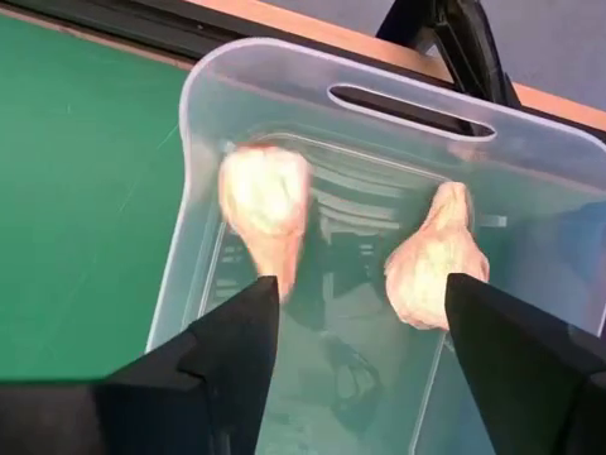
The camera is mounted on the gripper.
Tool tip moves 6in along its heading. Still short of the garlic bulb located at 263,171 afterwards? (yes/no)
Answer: No.
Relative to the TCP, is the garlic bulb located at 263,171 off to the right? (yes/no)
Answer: No.
